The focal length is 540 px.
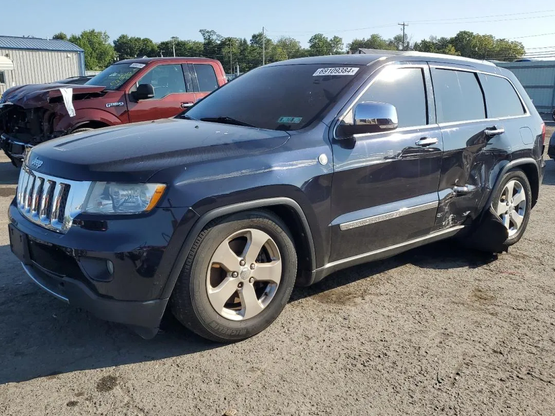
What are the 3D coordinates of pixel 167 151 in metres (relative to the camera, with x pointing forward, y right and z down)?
(3.05, -0.62, -0.32)

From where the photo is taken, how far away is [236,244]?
10.6 ft

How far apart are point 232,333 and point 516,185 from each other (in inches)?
132

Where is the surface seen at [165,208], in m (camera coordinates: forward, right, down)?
(2.83, -0.59, 0.00)

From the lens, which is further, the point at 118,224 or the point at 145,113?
the point at 145,113

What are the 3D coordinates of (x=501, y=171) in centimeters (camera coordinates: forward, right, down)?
(483, 199, -33)

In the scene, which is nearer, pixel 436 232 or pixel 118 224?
pixel 118 224

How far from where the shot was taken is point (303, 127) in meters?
3.55

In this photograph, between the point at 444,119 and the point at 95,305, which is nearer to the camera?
the point at 95,305

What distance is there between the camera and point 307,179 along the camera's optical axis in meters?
3.35

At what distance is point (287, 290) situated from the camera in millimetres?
3415

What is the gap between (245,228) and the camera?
3.13m

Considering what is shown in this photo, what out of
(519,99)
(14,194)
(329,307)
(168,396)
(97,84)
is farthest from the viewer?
(97,84)

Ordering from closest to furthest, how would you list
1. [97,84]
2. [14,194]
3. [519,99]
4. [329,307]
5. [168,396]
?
[168,396], [329,307], [519,99], [14,194], [97,84]

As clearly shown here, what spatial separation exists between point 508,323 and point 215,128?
237 centimetres

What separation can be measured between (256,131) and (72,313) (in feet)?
5.69

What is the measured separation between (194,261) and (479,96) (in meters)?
3.17

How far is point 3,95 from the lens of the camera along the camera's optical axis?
1168 centimetres

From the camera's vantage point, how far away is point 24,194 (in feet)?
11.3

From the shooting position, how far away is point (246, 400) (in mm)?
2696

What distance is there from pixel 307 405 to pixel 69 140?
2.29 metres

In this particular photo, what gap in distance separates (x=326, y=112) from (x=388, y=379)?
1.75 meters

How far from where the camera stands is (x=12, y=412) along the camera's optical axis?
257 centimetres
